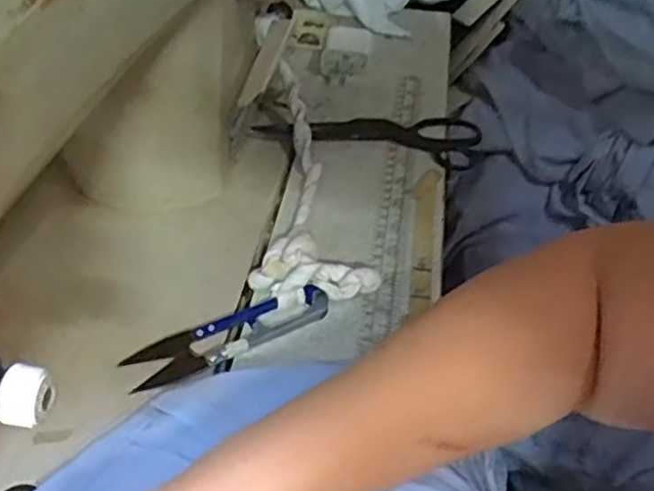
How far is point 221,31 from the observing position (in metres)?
0.46

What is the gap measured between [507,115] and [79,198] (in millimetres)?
387

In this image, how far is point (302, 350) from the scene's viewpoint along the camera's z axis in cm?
40.0

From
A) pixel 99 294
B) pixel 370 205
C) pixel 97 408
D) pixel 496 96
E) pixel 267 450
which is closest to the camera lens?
pixel 267 450

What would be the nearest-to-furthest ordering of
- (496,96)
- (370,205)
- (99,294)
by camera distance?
(99,294) < (370,205) < (496,96)

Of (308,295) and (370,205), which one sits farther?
(370,205)

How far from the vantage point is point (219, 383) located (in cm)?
36.1

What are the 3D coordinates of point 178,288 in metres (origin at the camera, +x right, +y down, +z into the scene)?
(-0.091, 0.026, 0.435)

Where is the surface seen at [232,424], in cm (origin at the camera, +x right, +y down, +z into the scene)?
(-4.5, 8.5, 33.7)

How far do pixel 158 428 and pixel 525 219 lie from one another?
36.8 cm

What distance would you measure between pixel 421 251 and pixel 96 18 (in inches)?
9.96

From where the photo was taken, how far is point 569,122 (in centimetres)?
61.3

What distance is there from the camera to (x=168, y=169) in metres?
0.46

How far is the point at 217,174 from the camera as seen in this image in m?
0.49

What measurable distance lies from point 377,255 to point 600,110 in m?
0.27

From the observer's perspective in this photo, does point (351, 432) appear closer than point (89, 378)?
Yes

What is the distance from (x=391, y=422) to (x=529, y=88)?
1.554 ft

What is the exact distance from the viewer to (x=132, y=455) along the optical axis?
330mm

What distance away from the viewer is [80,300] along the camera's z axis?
0.41 metres

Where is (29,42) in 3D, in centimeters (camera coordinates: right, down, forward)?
(-10.3, -7.0, 24.3)

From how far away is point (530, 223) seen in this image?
58.7 centimetres

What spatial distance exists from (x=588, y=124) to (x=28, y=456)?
0.49 metres

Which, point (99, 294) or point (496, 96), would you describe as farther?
point (496, 96)
